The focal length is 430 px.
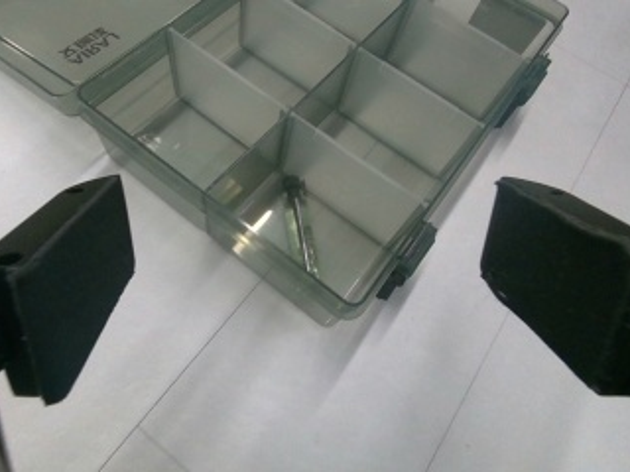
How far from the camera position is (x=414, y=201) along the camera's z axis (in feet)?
0.523

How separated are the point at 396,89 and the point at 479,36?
0.162ft

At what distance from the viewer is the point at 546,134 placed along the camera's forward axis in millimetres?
242

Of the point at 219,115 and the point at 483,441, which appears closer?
the point at 483,441

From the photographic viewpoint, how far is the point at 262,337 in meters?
0.169

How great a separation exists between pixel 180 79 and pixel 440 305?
155 mm

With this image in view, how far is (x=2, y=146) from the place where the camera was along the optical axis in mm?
183

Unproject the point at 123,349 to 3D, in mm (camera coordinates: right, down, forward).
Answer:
(-74, 43, 158)

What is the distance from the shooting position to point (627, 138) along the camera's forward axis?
0.824 feet

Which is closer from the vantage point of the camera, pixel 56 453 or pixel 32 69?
pixel 56 453

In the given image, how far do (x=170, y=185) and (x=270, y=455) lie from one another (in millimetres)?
105

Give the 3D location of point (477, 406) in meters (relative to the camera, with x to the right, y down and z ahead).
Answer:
(0.064, 0.067, 0.174)

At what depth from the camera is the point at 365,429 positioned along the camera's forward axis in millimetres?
162

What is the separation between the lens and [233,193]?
0.562 feet

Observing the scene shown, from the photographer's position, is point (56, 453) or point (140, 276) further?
point (140, 276)

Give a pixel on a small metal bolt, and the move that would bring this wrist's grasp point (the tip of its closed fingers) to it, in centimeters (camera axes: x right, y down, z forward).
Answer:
(302,225), offset (-0.2, 0.0, 8.3)

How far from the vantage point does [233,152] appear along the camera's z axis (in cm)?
20.2
